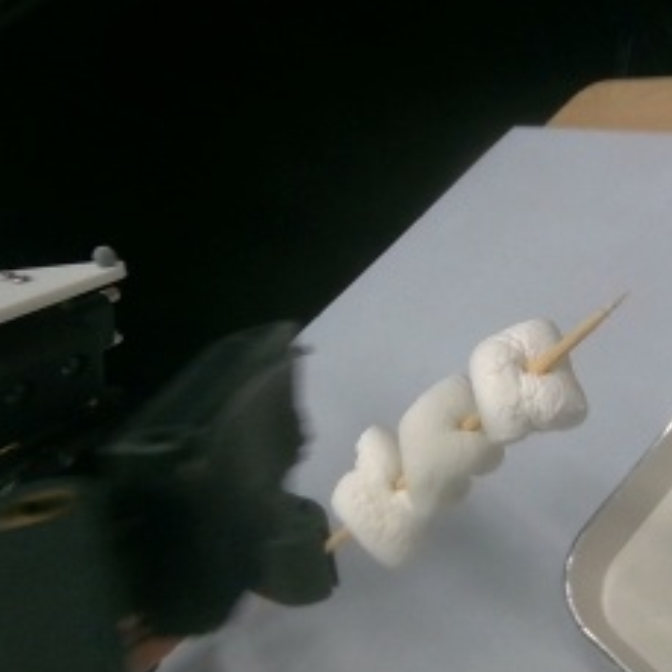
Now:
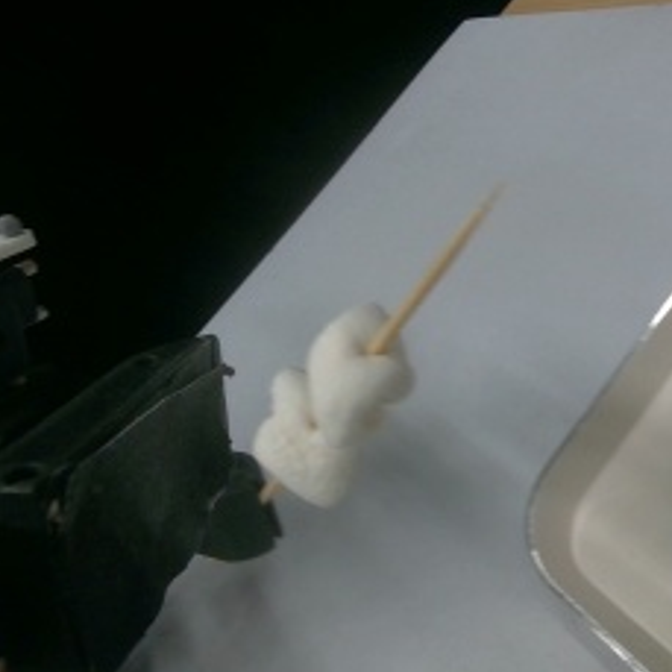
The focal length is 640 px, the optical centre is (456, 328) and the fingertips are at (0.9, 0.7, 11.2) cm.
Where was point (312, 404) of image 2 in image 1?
[399, 468]
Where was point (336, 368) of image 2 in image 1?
[429, 438]
